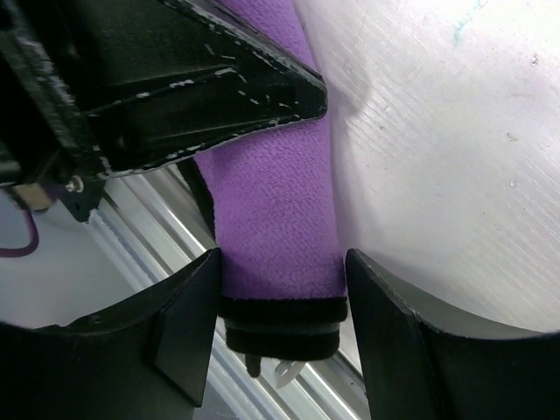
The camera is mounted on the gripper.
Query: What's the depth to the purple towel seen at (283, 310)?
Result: Looks like 13.6 centimetres.
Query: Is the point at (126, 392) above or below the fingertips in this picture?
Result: In the picture, the point at (126, 392) is below the fingertips.
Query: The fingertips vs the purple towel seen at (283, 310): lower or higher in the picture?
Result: The fingertips are higher in the picture.
